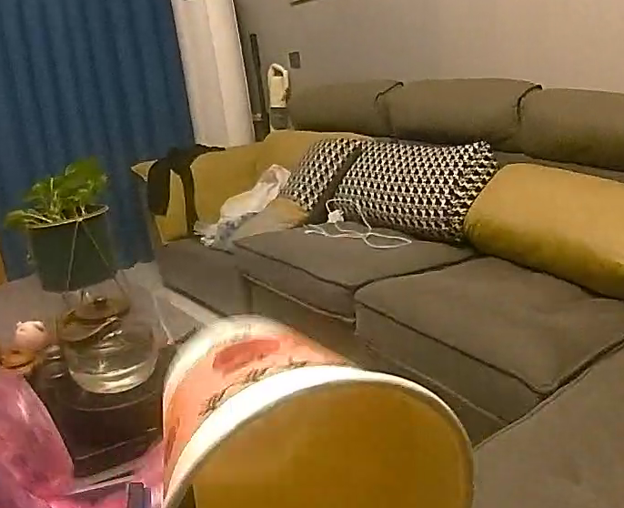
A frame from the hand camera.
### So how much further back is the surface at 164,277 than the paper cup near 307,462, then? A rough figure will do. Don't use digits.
two hundred forty-eight centimetres

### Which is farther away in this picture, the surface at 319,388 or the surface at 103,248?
the surface at 103,248

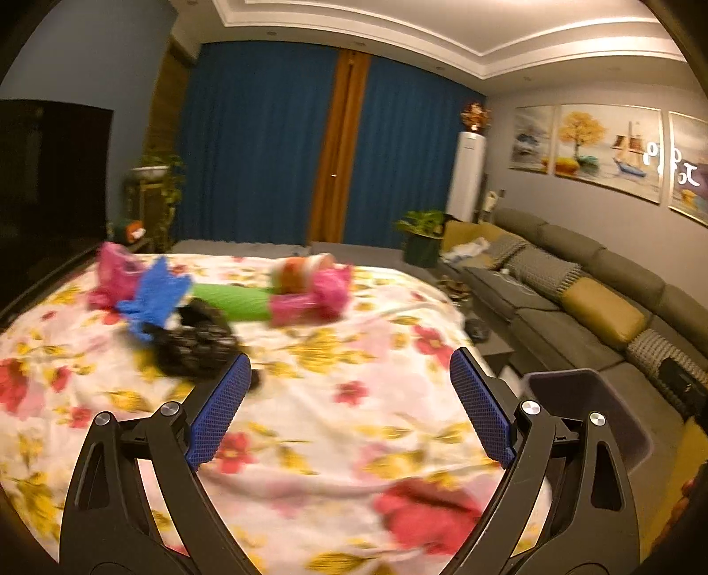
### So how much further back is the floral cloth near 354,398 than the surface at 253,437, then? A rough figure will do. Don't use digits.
four centimetres

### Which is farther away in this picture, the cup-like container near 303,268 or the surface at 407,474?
the cup-like container near 303,268

